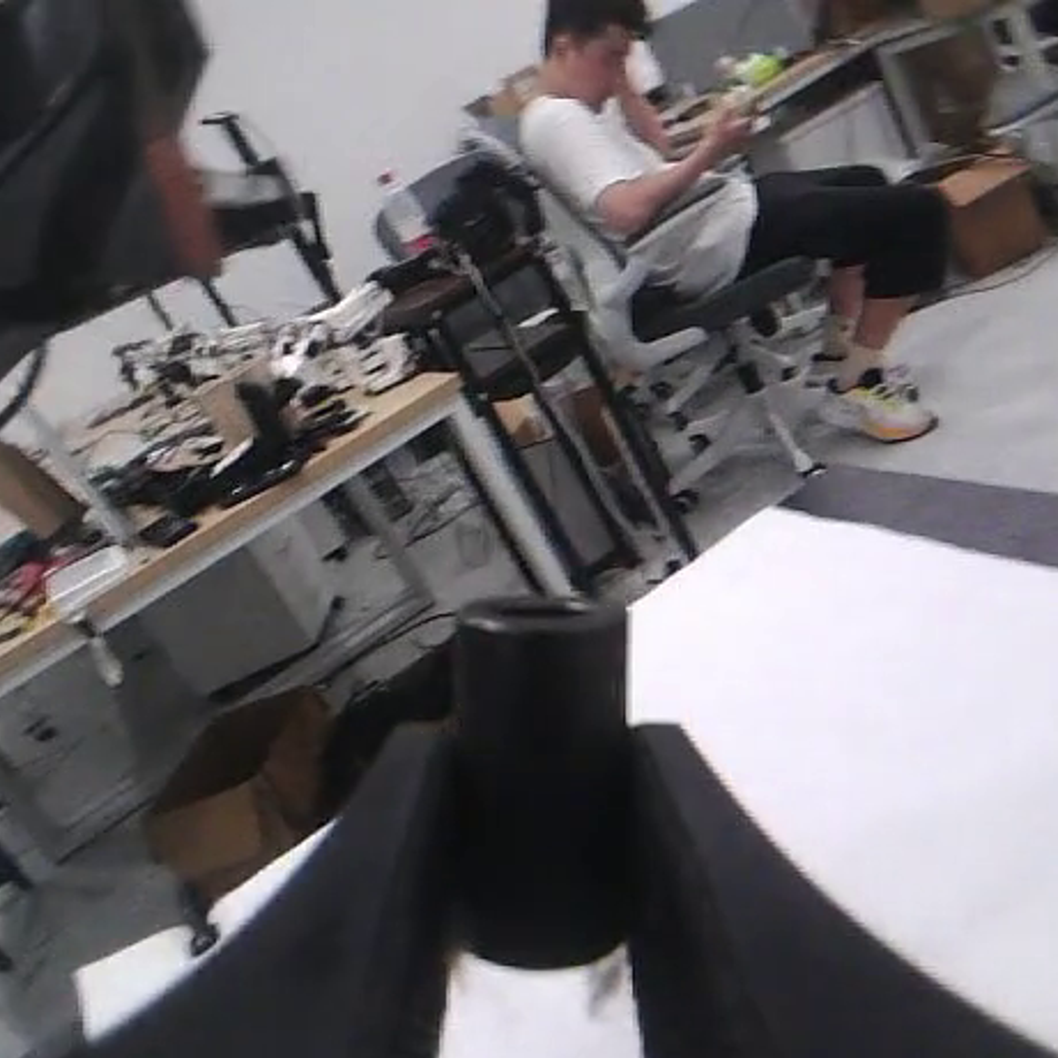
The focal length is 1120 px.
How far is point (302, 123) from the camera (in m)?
4.03
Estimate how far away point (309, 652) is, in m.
3.29
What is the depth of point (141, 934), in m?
2.39
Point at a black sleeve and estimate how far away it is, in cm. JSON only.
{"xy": [539, 783], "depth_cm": 10.6}
